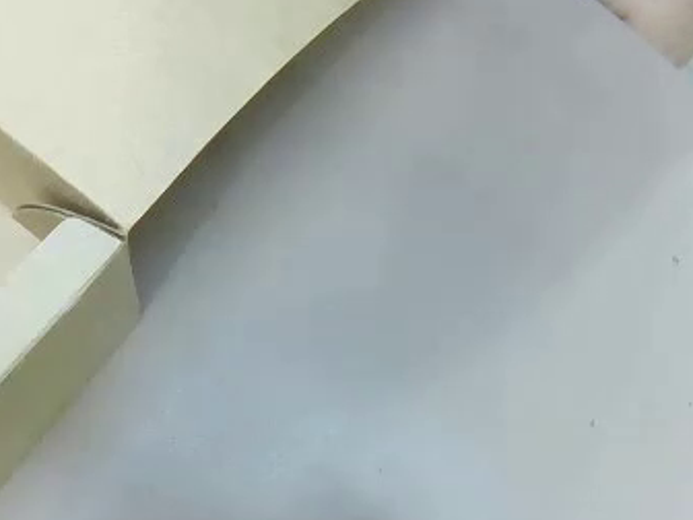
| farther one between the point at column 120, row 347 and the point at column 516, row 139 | the point at column 516, row 139 |
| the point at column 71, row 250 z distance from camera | 17.1 cm |
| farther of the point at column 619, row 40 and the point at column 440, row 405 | the point at column 619, row 40 |
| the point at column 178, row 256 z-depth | 26.4 cm |
